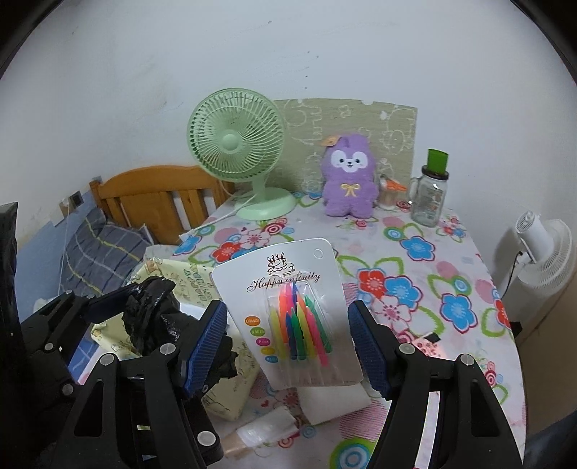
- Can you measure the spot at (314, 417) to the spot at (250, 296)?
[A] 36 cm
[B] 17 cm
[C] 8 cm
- B
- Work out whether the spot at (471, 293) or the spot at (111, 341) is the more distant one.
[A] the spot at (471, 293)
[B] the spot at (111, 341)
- A
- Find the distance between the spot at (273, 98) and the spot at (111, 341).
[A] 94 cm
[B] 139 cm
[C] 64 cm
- C
